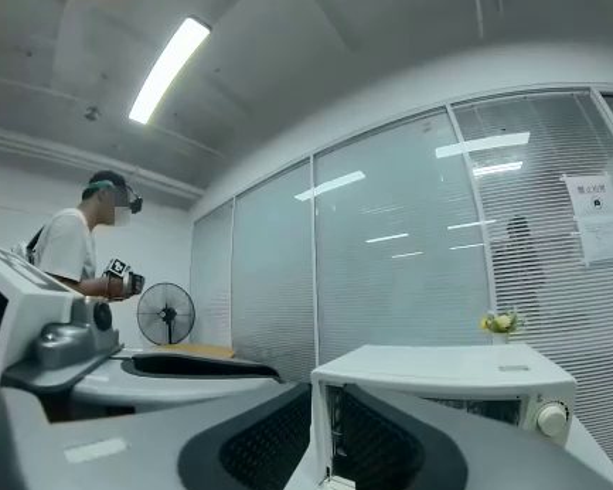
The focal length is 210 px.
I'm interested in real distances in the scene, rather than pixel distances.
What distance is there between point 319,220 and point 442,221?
86.1 cm

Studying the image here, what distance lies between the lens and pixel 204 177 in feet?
10.589

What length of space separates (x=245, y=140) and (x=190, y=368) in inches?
116.99

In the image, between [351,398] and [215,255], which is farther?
[215,255]

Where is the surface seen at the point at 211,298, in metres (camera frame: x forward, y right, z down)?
(2.418, -1.144, 0.606)

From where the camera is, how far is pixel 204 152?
9.757 feet

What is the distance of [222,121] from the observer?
8.812 ft

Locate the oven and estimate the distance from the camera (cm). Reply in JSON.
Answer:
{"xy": [466, 377], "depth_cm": 22.3}

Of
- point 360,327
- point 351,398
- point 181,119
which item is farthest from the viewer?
point 181,119

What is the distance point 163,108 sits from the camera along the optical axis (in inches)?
92.63

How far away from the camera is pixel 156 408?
0.197ft

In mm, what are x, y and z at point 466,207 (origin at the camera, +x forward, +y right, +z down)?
(994, 861, -233)

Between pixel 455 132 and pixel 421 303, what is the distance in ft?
3.537

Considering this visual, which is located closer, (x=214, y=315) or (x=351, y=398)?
(x=351, y=398)

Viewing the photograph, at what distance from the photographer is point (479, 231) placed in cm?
92.7

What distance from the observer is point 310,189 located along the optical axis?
5.743ft

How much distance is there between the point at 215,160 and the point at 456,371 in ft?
11.710

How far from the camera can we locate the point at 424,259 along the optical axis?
1.088 m
